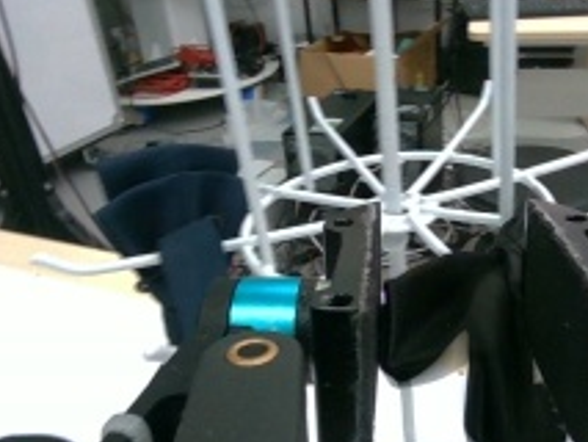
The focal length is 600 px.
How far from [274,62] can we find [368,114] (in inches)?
63.39

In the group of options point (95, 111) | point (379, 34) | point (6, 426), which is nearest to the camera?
point (379, 34)

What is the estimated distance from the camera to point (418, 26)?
118.98 inches

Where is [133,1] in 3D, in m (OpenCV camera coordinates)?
(-0.754, -1.059, 3.069)

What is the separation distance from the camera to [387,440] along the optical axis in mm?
359

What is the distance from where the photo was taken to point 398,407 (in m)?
0.380

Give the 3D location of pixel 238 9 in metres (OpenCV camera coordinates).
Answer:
(-0.291, -1.172, 3.442)

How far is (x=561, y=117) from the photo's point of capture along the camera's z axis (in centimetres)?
175.5

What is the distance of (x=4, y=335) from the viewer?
51.8 cm

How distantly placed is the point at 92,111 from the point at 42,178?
1088 millimetres

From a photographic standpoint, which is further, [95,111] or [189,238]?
[95,111]

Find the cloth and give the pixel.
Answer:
[456, 316]

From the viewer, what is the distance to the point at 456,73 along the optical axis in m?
2.822

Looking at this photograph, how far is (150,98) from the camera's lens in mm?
2920

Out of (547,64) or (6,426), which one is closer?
(6,426)

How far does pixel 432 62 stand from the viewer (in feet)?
9.019

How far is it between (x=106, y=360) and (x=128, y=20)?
293.5cm

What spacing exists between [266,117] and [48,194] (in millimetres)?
1450
